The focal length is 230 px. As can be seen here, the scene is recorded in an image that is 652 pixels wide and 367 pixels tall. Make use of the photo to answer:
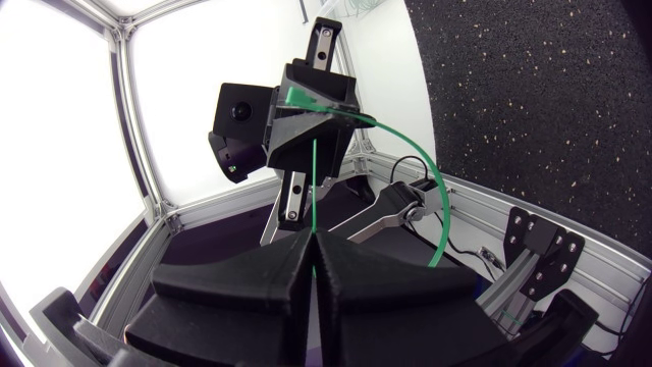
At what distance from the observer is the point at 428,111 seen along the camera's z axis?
46.5cm

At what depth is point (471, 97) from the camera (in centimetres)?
33.1

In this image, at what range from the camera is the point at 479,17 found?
0.238 meters

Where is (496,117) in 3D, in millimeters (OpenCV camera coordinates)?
(300, -90, 291)

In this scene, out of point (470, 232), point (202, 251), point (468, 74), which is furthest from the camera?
point (202, 251)

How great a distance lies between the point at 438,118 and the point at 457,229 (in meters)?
0.268

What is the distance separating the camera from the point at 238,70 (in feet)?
2.199

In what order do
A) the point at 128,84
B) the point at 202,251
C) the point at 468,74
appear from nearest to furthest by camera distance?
the point at 468,74
the point at 128,84
the point at 202,251

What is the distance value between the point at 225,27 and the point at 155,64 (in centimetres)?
27.1

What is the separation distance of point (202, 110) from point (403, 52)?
61.4 centimetres

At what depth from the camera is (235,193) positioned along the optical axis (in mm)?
725

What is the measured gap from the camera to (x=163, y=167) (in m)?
0.662

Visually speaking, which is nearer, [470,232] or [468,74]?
[468,74]

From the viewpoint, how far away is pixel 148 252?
1.555 ft

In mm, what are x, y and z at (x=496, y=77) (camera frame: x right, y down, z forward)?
(287, -149, 262)

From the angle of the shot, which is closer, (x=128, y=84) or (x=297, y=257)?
(x=297, y=257)

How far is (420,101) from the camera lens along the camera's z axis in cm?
48.1

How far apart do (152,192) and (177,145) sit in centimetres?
18.4

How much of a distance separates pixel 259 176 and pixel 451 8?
0.720 m

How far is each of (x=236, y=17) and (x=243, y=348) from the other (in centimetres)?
84.5

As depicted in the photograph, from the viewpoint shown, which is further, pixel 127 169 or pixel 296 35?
pixel 296 35

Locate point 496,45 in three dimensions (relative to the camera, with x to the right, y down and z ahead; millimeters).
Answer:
(279, -195, 234)

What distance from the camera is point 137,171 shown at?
59.2 centimetres
